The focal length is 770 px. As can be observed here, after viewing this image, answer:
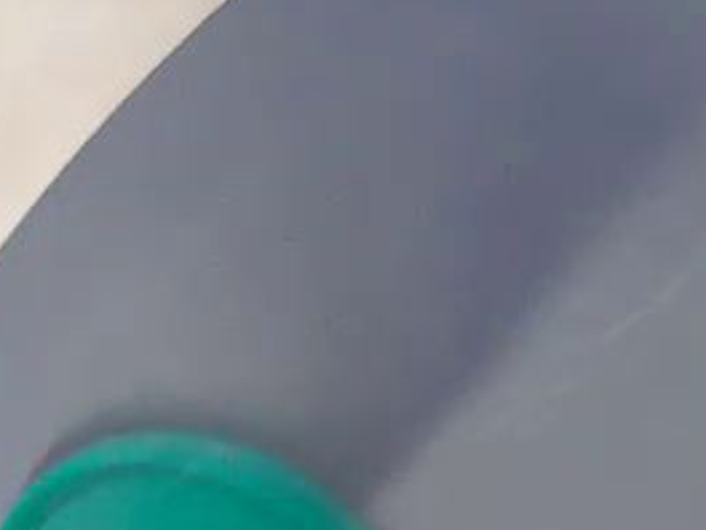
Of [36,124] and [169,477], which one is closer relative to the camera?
[169,477]

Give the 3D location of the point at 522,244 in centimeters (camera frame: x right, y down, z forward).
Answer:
(3.2, -0.4, 14.1)

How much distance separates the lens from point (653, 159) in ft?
0.470

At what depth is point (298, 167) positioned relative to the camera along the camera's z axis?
0.485 feet

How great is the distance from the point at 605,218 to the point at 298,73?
69 millimetres

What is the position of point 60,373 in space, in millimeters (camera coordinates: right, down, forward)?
(-58, 20, 142)

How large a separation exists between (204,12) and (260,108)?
31 millimetres

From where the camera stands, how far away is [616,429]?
13.2cm

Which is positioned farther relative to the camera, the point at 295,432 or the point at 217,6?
the point at 217,6

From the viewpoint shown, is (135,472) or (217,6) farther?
(217,6)

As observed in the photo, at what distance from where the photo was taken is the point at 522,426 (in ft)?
0.439

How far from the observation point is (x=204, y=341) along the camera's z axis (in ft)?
0.464

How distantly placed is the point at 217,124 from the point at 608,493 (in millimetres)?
106

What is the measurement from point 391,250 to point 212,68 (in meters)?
0.056

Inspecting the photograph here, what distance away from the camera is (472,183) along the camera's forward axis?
14.5 cm

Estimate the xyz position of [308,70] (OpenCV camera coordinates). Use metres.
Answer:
(-0.009, -0.041, 0.153)

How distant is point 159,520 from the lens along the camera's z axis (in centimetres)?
13.3

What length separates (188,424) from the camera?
13.8 centimetres

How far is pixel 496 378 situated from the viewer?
0.446ft

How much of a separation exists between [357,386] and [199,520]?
0.126ft

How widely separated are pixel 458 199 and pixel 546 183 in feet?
0.060
